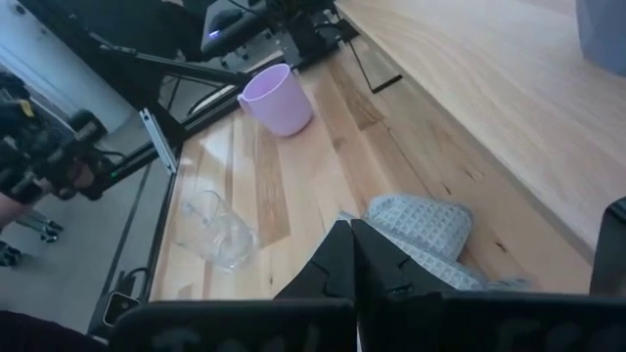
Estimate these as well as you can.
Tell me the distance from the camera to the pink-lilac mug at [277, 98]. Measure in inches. 18.4 inches
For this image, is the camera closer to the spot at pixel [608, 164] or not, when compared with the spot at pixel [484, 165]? yes
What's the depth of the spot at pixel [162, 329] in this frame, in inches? 1.4 inches
